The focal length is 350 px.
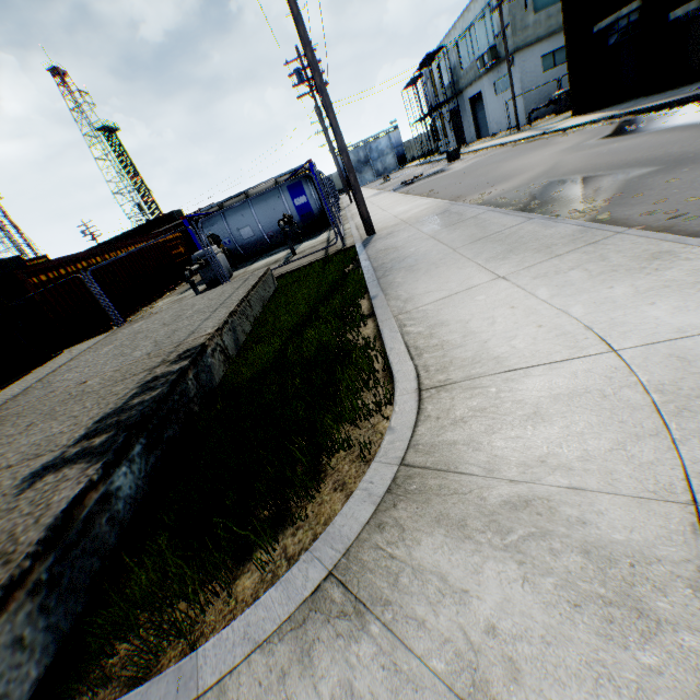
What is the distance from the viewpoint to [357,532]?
1.88 metres

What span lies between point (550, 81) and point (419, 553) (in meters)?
33.3

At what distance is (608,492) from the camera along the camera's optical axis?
1.58 meters

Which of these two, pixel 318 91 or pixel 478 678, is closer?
pixel 478 678

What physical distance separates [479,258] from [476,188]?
8.19 meters

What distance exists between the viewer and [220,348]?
4949mm

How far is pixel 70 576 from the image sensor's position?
2139mm

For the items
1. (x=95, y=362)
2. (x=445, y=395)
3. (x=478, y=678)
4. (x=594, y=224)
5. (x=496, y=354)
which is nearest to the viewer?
(x=478, y=678)

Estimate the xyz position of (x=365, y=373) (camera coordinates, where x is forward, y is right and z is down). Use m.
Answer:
(3.47, 0.16, 0.23)

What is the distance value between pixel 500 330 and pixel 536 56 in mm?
33083

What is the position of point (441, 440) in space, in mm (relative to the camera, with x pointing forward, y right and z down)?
(2230, 582, 575)

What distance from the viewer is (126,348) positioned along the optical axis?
638 centimetres

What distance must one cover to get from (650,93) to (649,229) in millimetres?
15682

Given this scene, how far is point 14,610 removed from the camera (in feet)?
6.02

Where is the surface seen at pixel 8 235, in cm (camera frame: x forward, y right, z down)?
(7325, -7153, -2392)

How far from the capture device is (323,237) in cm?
1410

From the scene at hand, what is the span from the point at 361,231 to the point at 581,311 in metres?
9.60

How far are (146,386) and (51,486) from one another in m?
1.41

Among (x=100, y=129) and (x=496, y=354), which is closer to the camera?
(x=496, y=354)

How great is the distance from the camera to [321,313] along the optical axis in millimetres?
5605

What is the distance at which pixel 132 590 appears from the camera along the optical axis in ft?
7.14

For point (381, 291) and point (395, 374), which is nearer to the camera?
point (395, 374)

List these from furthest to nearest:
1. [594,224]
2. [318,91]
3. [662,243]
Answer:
[318,91] > [594,224] > [662,243]
